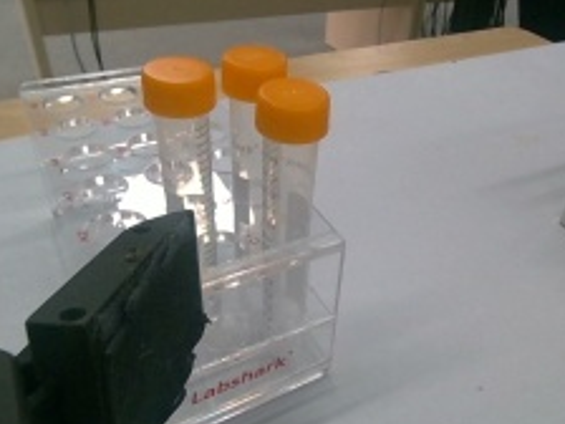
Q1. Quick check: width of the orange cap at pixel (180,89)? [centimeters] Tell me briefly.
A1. Something like 2.0 centimetres.

